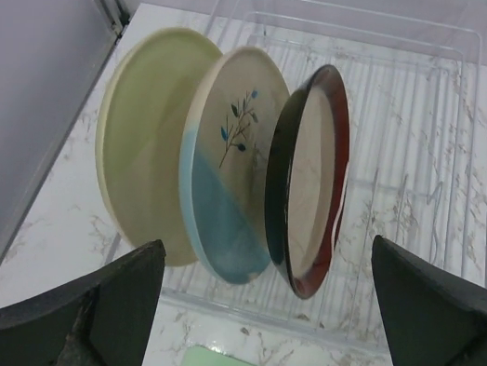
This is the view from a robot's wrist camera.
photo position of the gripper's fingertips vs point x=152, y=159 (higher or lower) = lower
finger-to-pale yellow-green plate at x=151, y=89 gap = 0.193 metres
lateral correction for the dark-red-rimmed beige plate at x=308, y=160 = right
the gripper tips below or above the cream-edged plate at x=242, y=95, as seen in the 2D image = below
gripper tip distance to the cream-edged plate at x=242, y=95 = 0.189 metres
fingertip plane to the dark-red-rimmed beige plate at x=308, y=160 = 0.152 metres
